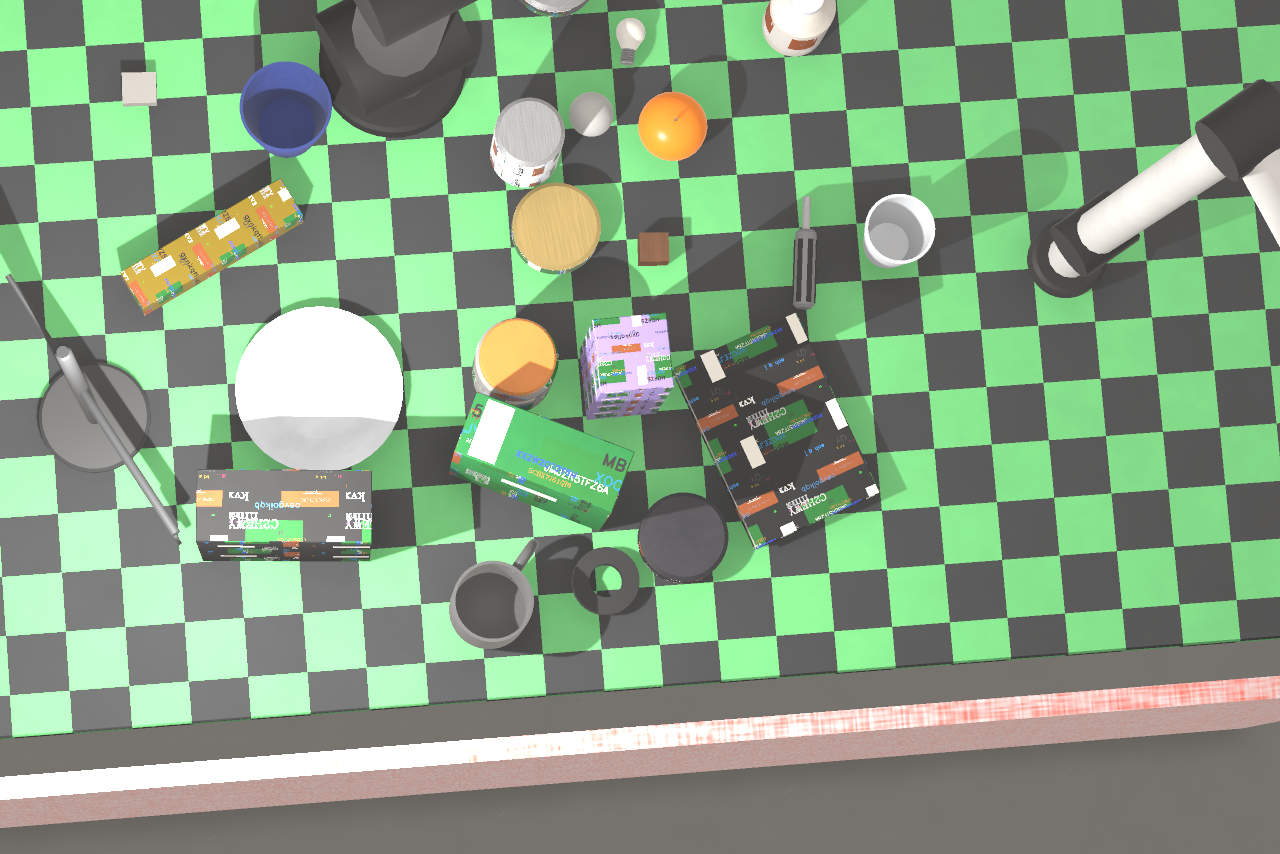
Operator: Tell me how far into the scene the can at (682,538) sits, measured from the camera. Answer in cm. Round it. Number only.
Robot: 395
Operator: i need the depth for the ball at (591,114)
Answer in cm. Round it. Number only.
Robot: 398
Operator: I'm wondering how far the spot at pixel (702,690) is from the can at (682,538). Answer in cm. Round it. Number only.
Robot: 77
